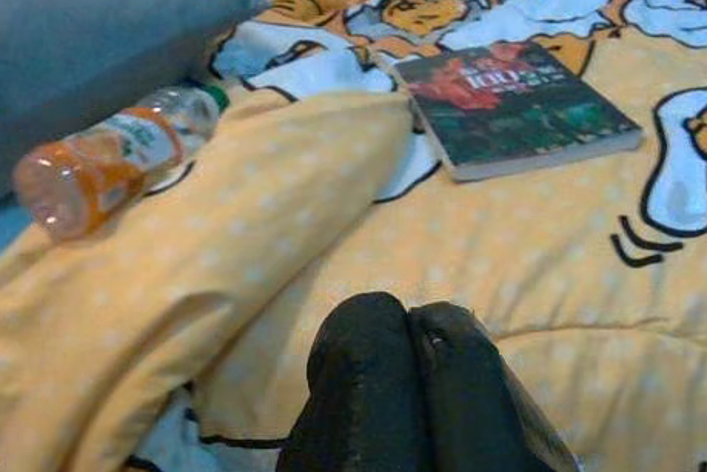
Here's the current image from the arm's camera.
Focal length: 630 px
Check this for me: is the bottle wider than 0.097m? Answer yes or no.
No.
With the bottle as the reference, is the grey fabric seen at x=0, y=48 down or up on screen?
Up.
